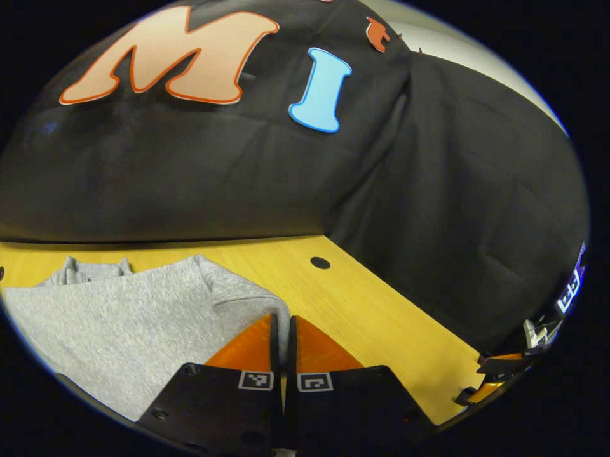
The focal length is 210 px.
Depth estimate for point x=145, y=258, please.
I'd say 289 mm.
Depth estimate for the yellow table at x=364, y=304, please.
I'd say 377 mm.
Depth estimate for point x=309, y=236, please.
I'd say 604 mm.
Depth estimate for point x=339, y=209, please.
I'd say 599 mm.
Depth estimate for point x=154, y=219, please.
I'd say 291 mm.
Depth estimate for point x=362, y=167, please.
I'd say 568 mm.
